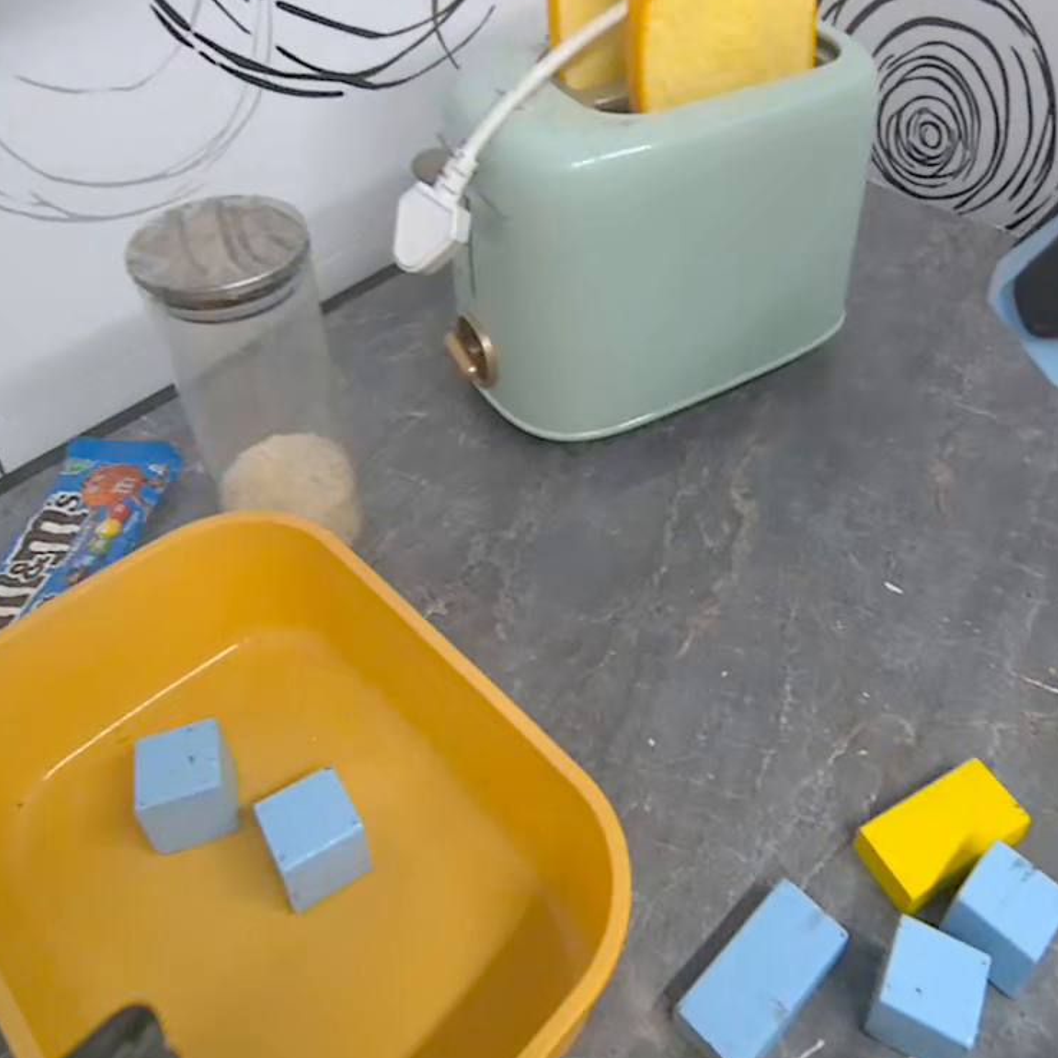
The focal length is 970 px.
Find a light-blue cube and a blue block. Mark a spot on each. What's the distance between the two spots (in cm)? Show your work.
Light-blue cube: at (307, 820), depth ≈ 34.2 cm
Blue block: at (767, 969), depth ≈ 32.8 cm
Offset across the image ≈ 16.7 cm
Depth offset = 34.2 - 32.8 = 1.4 cm
Total distance = √(offset across the image² + depth offset²) = √(16.7² + 1.4²) = 16.8 cm
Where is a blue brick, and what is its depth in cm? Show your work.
Pixel: (930, 988)
Opposite edges: (880, 981), (981, 1014)
Apparent size = √((981 - 880)² + (1014 - 981)²) = 106 px
Real size ≈ 3.2 cm
Distance = focal length × real size / apparent size = 970 × 3.2 / 106 = 29.3 cm
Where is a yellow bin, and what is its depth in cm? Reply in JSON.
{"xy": [365, 1024], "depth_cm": 32.5}
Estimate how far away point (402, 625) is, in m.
0.37
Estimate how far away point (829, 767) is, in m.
0.40
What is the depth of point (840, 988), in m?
0.34
